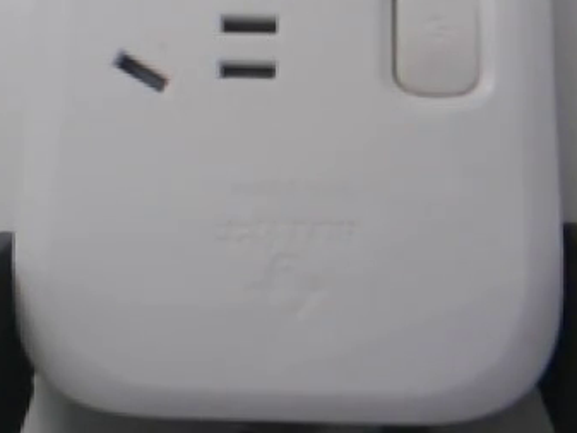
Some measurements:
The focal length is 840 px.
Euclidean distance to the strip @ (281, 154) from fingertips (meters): 0.03
